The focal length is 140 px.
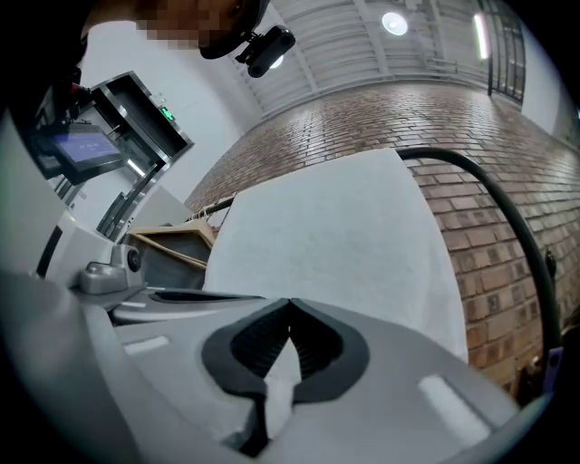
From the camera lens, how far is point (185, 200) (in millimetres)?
1739

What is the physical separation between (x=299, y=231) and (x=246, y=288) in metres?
0.115

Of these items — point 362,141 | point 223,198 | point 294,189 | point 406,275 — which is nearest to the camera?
point 406,275

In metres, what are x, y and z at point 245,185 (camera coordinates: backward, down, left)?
(-0.927, -0.325, 0.326)

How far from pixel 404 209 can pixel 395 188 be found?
0.042 meters

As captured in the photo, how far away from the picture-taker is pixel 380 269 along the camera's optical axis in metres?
0.131

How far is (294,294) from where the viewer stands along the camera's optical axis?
6.01 inches

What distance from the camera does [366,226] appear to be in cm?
15.4

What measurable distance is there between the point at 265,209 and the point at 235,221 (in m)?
0.087

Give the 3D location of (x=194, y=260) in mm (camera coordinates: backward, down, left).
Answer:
(-390, 98, 316)

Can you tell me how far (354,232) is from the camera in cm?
15.5

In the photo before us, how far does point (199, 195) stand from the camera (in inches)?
56.54

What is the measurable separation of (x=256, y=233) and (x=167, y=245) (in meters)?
0.374

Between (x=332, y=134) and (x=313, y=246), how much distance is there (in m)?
1.012

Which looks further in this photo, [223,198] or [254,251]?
[223,198]

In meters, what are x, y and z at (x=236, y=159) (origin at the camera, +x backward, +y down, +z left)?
(-1.531, -0.881, 0.668)

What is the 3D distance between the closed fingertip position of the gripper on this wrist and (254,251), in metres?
0.131

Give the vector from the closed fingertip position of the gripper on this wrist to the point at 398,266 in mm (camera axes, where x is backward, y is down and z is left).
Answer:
(-20, -13, -126)

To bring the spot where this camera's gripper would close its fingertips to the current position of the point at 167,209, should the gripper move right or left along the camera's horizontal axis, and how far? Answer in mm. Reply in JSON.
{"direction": "left", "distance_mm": 1034}

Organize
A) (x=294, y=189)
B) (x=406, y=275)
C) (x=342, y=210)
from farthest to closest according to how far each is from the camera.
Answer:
(x=294, y=189) → (x=342, y=210) → (x=406, y=275)

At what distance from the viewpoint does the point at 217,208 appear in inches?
18.39

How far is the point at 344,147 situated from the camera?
677 mm

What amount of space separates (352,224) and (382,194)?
72 mm

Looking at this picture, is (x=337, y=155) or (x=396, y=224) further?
(x=337, y=155)

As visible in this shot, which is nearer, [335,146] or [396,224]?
[396,224]

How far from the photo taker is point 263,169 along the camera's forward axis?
0.956 metres
